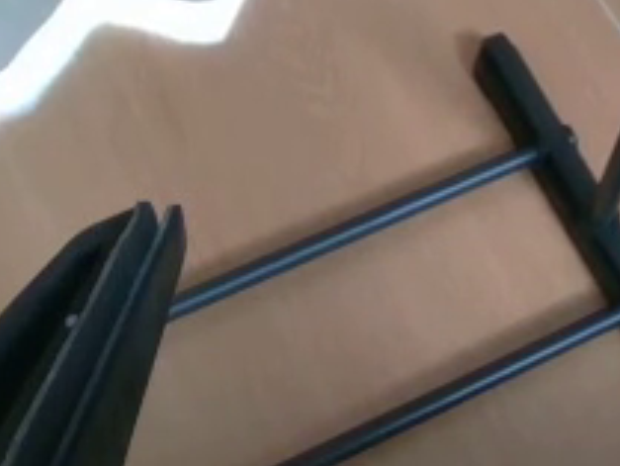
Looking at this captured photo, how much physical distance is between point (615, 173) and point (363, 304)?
0.238 m

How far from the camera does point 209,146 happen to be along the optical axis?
2.950 feet

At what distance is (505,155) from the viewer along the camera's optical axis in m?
0.848

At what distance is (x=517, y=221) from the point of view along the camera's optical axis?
33.06 inches

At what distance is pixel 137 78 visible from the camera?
3.074ft

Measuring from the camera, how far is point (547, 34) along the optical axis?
92.1 centimetres

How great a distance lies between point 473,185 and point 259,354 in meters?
0.233

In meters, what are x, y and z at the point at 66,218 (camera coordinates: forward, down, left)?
(0.880, -0.012, 0.205)

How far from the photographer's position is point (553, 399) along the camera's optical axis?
771 mm

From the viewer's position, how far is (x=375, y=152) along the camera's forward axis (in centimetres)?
88.1

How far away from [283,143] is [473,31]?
0.708 ft

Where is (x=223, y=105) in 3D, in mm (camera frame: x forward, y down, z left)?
(916, -117, 74)

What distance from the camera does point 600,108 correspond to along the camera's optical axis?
0.880 metres

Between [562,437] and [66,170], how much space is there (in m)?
0.490

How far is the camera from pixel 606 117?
87.7 cm

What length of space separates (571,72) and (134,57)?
0.410 meters

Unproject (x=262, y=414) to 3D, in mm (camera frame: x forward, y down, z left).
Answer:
(790, 146, 35)
